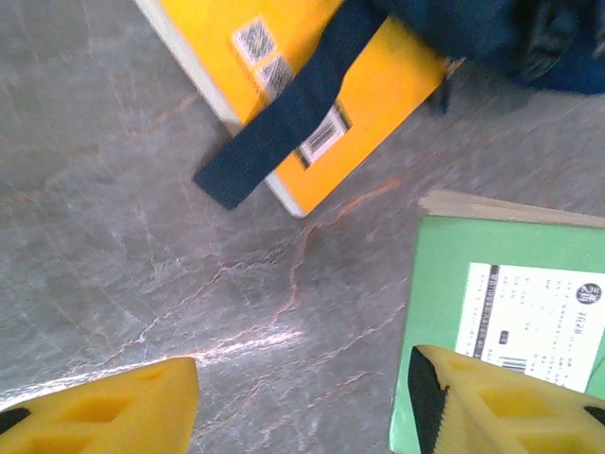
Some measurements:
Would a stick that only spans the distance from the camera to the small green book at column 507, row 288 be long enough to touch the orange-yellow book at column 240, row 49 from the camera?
No

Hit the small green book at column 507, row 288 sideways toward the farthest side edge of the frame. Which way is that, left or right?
Left

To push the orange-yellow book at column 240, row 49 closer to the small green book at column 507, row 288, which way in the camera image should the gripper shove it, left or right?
Right

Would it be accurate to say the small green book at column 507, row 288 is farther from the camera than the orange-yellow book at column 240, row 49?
No

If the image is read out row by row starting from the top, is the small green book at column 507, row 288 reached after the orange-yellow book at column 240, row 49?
Yes

